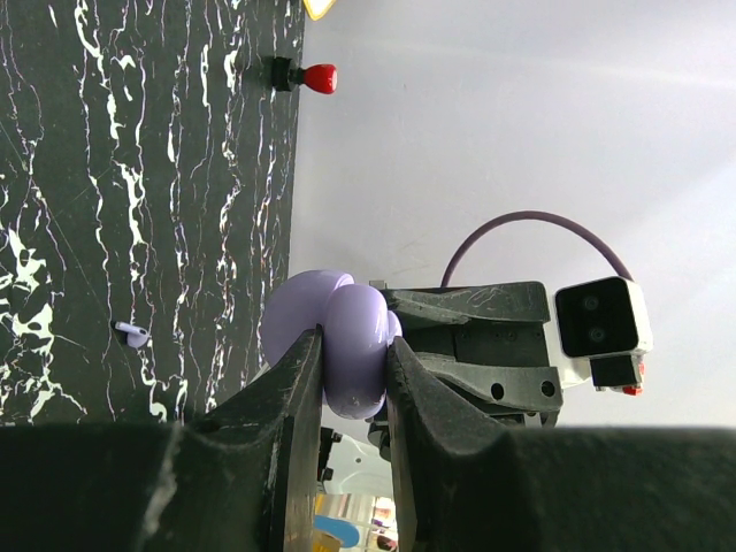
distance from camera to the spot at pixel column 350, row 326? Approx. 0.132 meters
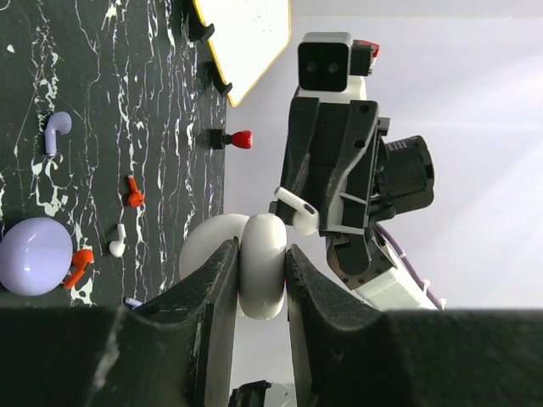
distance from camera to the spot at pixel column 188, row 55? Approx. 0.502 meters
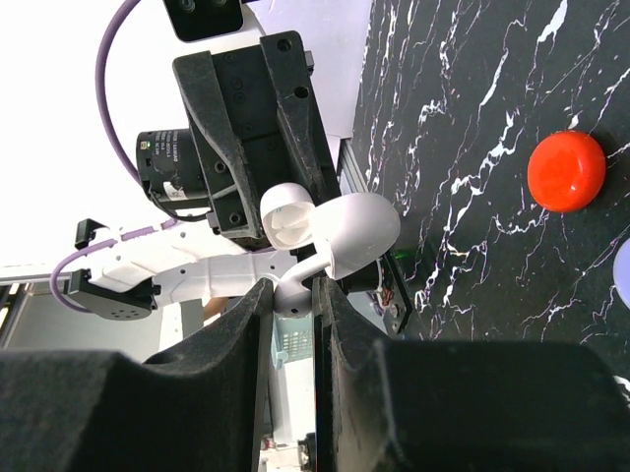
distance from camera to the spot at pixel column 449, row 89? Approx. 0.382 meters
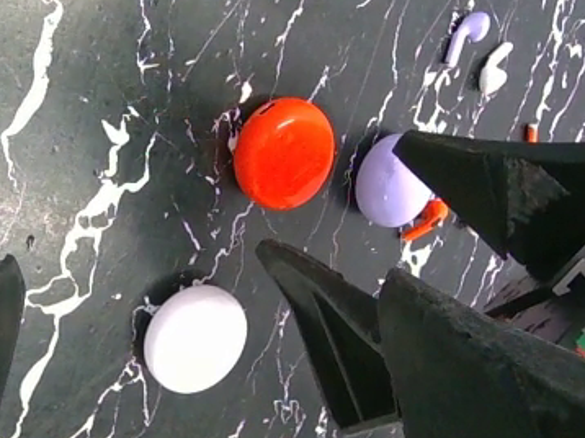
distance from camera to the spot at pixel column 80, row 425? Approx. 0.273 meters
